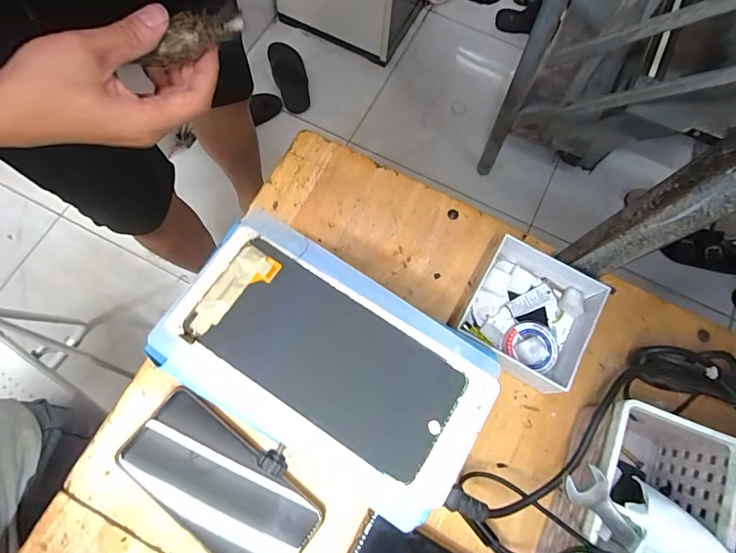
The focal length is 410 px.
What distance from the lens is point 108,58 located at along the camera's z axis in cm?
27.4

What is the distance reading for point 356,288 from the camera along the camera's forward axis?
0.854 feet

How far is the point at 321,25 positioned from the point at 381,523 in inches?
49.44

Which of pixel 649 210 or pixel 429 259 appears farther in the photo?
pixel 429 259

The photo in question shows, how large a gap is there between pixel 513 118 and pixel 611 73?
0.383m

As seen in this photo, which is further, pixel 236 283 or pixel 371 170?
pixel 371 170

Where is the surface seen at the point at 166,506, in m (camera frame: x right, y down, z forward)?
(-0.162, 0.185, 0.332)

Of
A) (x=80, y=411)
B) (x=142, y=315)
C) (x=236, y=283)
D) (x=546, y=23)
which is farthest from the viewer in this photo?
(x=142, y=315)

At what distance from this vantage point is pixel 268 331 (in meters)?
0.249

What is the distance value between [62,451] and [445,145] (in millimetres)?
1200

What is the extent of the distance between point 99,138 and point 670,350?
47.1 cm

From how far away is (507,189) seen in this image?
1.290m

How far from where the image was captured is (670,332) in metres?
0.394

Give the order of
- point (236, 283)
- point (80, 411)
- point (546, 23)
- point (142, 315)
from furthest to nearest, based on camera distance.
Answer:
point (142, 315) > point (546, 23) > point (80, 411) > point (236, 283)

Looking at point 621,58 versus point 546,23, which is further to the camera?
point 621,58

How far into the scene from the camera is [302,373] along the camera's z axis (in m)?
0.244

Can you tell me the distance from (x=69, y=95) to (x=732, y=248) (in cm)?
143.1

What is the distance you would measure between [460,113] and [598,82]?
0.386 metres

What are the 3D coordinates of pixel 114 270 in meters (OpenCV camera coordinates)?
(-0.672, -0.016, 1.097)

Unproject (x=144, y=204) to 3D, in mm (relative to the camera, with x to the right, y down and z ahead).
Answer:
(-357, -115, 663)

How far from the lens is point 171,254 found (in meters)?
0.827

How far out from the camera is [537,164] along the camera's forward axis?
1.270 metres

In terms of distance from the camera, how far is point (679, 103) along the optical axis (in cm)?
79.4
